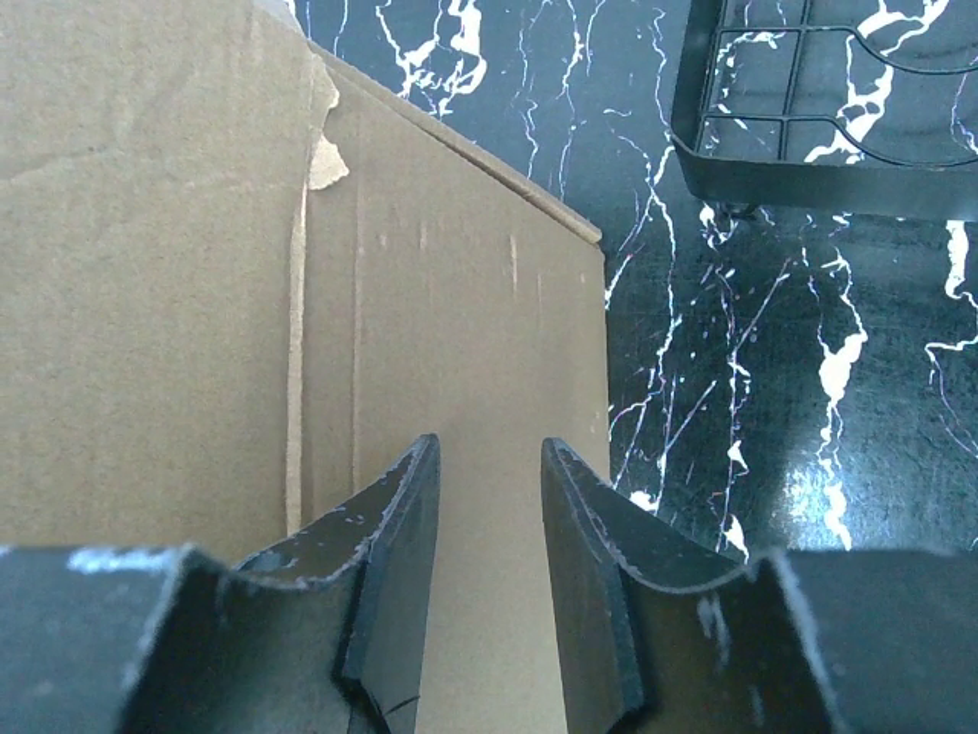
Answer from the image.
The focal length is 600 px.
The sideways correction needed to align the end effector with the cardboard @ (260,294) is 2 inches to the left.
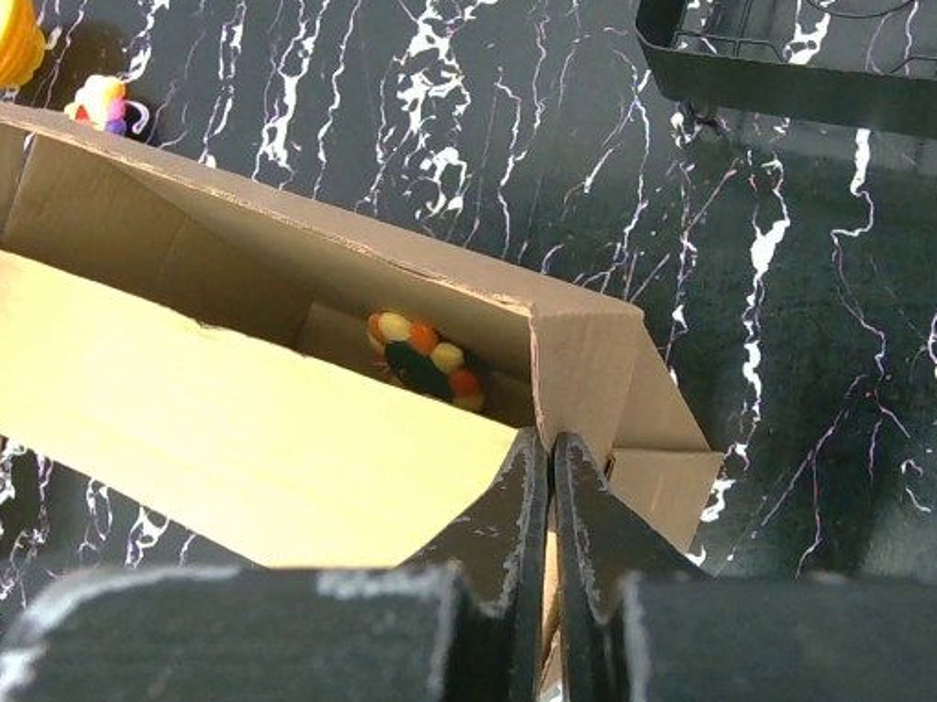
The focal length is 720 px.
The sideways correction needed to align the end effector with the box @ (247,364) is 3 inches to the left.
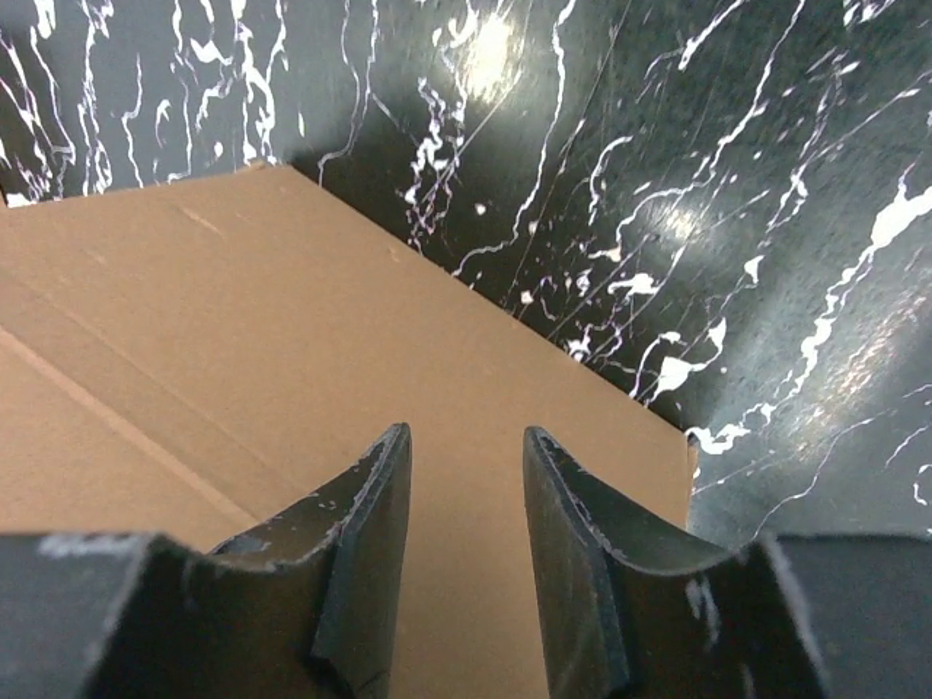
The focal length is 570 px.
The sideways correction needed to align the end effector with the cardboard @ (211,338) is 3 inches to the left.
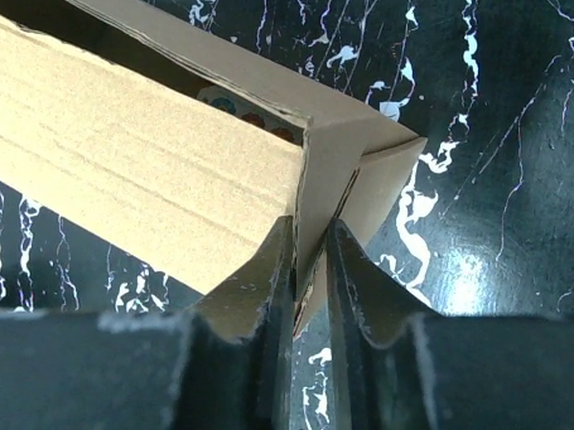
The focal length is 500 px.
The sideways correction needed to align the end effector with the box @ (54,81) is 3 inches to the left.
